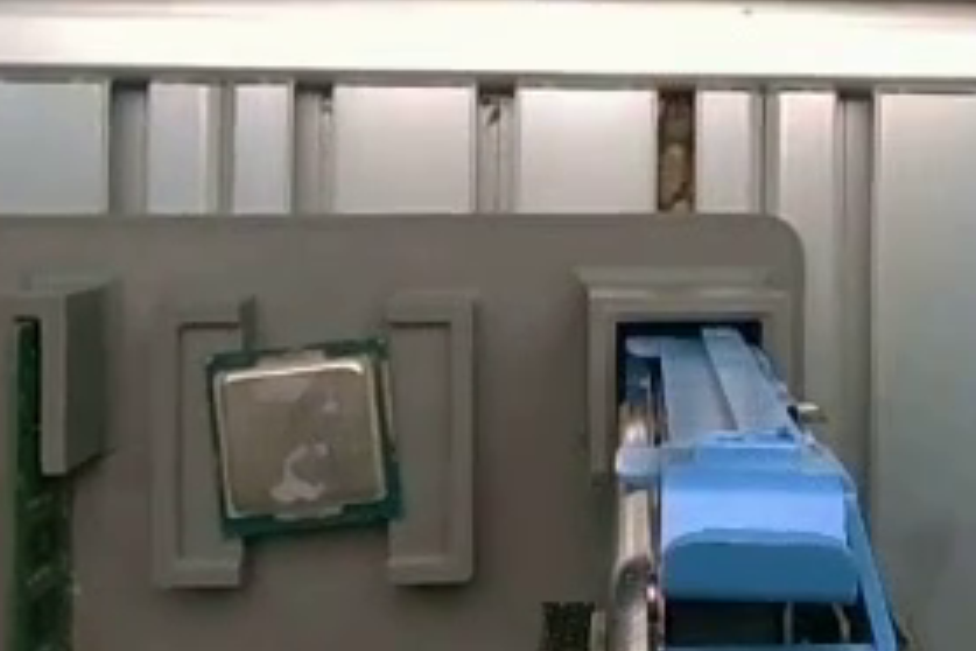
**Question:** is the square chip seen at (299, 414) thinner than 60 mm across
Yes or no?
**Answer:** yes

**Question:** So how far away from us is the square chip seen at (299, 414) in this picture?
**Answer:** 0.28 m

